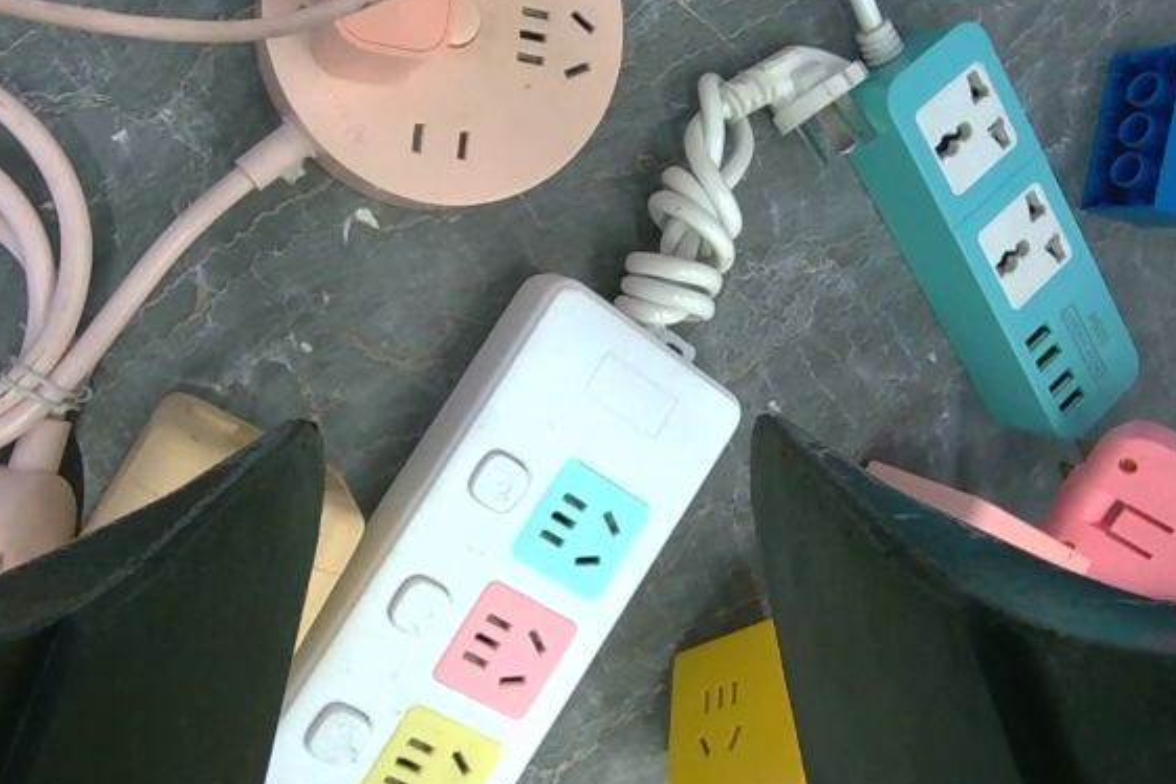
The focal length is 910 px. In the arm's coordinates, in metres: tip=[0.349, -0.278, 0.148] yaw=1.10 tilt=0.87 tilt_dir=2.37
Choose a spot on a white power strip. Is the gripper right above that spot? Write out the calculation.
White power strip: at (523, 556)
Going straight down, the gripper lands at: (389, 362)
Offset right in the picture ≈ 0.033 m
Offset up in the picture ≈ -0.056 m
Picture right, in the arm's axes = (cos(yaw), sin(yaw)) = (cos(1.10), sin(1.10)) = (0.454, 0.891)
Picture up, in the arm's axes = (-sin(yaw), cos(yaw)) = (-0.891, 0.454)
Move = offset right × picture right + offset up × picture up = 0.033 × (0.454, 0.891) + (-0.056) × (-0.891, 0.454) = (0.065, 0.004) m
Goal = tip + move = (0.349, -0.278) + (0.065, 0.004) = (0.414, -0.274) m
Length of the move = √(0.065² + 0.004²) = 0.065 m
Lined up (within 0.02 m)? 0.065 ≥ 0.02, so no
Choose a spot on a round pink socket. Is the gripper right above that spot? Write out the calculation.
Round pink socket: at (481, 95)
Going straight down, the gripper lands at: (389, 362)
Offset right in the picture ≈ 0.021 m
Offset up in the picture ≈ 0.076 m
Picture right, in the arm's axes = (cos(yaw), sin(yaw)) = (cos(1.10), sin(1.10)) = (0.454, 0.891)
Picture up, in the arm's axes = (-sin(yaw), cos(yaw)) = (-0.891, 0.454)
Move = offset right × picture right + offset up × picture up = 0.021 × (0.454, 0.891) + 0.076 × (-0.891, 0.454) = (-0.058, 0.053) m
Goal = tip + move = (0.349, -0.278) + (-0.058, 0.053) = (0.291, -0.225) m
Length of the move = √((-0.058)² + 0.053²) = 0.079 m
Lined up (within 0.02 m)? 0.079 ≥ 0.02, so no
